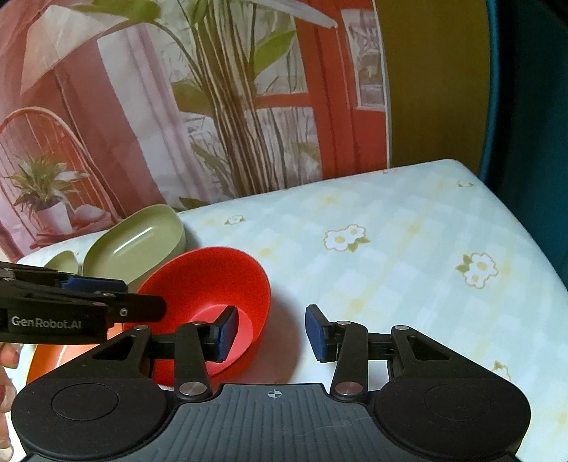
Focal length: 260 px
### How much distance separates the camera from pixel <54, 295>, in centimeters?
Around 9.3 centimeters

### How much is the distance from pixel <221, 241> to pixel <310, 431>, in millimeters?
Around 267 millimeters

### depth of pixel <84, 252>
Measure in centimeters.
Around 37.1 centimeters

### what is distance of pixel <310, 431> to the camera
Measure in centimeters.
Around 4.3 centimeters

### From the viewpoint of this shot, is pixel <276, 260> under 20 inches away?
Yes

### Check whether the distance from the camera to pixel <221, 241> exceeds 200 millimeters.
Yes

